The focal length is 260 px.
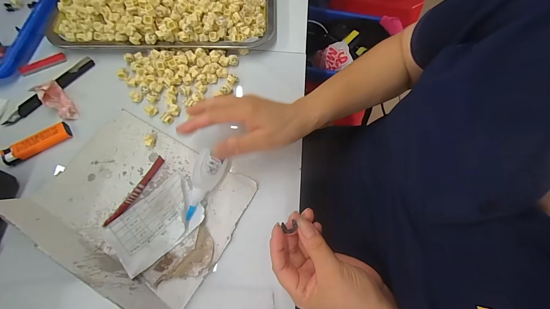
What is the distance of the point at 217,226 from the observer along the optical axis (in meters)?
0.32

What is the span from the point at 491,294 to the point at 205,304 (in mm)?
257

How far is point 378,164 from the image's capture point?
505 mm

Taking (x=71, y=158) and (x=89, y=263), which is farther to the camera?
(x=71, y=158)

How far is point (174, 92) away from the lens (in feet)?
1.25

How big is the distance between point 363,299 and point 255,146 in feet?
0.60

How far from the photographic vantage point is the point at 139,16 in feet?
1.28

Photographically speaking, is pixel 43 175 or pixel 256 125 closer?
pixel 256 125

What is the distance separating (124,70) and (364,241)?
0.48 meters

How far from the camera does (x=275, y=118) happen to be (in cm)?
30.4

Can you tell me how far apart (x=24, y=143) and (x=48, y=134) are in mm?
30

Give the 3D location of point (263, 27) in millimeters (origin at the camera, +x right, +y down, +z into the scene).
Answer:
(-19, -203, 423)

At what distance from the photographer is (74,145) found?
0.36 metres

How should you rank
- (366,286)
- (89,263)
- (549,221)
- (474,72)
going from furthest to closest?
(89,263), (366,286), (474,72), (549,221)

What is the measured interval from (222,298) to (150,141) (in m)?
0.21

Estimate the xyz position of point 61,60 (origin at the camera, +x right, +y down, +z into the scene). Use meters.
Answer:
(-0.336, -0.148, 0.416)

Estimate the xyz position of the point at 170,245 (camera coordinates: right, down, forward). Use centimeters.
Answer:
(-12.1, 10.4, 30.5)

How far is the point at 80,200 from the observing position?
0.33m

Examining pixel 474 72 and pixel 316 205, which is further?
pixel 316 205

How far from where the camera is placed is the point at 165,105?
38.4cm

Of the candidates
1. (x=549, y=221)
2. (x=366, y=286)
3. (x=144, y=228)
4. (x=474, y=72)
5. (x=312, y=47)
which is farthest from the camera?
(x=312, y=47)

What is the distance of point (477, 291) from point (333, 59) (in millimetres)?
614

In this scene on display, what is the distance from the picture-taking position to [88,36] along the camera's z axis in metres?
0.41
